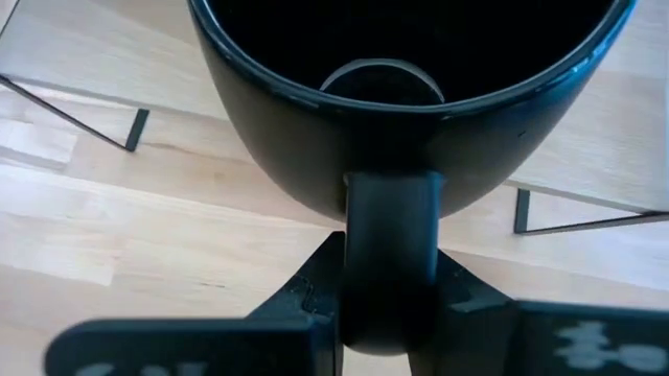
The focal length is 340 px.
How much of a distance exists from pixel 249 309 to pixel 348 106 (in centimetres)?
29.6

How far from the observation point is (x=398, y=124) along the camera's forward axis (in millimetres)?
60

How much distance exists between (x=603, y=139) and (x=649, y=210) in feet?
0.146

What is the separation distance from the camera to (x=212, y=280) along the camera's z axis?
1.051 feet

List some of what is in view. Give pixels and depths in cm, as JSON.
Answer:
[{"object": "all-black mug", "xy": [407, 94], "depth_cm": 15.0}]

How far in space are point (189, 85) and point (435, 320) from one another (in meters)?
0.194

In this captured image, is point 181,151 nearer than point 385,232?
No

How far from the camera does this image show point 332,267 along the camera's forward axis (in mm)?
77

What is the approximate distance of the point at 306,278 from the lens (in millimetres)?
72

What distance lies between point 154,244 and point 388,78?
28.5cm

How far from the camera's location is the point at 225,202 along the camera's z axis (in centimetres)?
33.7

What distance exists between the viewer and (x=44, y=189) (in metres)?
0.342

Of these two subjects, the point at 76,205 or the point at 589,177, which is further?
the point at 76,205

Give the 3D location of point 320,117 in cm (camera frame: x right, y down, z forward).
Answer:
(-0.3, -1.3, 6.3)

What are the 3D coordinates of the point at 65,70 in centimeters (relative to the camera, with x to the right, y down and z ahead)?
(-16.5, -7.2, 20.7)

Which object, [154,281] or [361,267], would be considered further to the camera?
[154,281]

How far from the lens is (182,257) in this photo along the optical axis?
0.326 meters

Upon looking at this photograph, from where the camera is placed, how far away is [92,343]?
35mm
